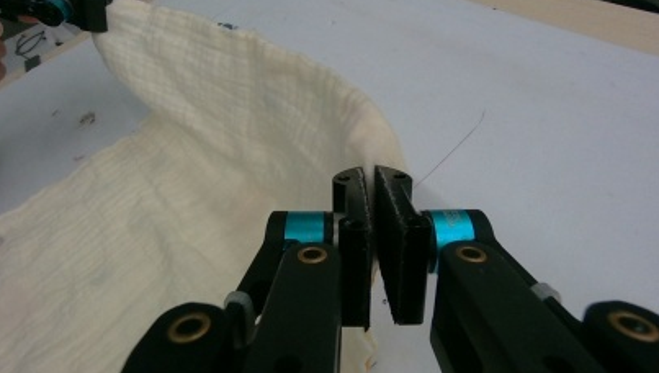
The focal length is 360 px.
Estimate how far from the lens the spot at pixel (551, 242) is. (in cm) Approx. 18.7 cm.
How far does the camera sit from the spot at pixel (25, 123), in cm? Approx. 37.8 cm.
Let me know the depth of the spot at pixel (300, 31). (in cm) Approx. 36.1 cm.
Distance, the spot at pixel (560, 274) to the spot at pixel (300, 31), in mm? Approx. 309 mm.
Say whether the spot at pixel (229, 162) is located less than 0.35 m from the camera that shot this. Yes.
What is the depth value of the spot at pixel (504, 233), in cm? Approx. 19.6 cm.
